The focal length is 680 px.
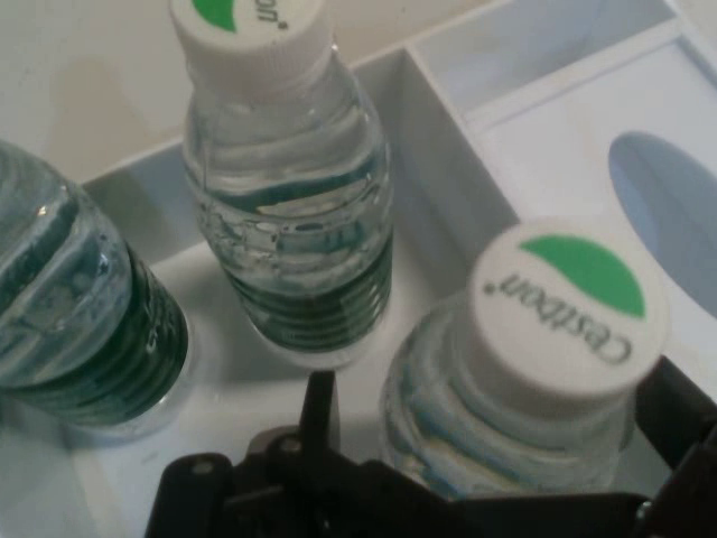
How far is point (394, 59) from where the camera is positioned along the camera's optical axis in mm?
278

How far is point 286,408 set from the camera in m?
0.294

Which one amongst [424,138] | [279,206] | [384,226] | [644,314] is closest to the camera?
[644,314]

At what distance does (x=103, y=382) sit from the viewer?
22.1cm

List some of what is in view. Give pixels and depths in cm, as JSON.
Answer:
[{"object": "white box", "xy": [448, 169], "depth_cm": 28.3}]

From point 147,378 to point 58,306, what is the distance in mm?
64

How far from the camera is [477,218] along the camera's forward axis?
27.6 cm

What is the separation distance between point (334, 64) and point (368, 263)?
0.249 feet

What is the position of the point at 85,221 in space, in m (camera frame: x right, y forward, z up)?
(-0.076, 0.189, 0.013)

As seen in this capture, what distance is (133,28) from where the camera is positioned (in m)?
0.386

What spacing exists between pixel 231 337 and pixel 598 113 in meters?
0.181

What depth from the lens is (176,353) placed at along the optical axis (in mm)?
257

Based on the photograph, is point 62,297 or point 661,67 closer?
point 62,297

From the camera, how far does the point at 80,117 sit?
1.187 ft

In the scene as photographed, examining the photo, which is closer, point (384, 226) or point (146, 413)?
point (384, 226)

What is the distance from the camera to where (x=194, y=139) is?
0.551 feet

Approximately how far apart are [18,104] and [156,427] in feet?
0.655

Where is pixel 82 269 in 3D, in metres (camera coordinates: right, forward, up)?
(-0.076, 0.187, 0.000)
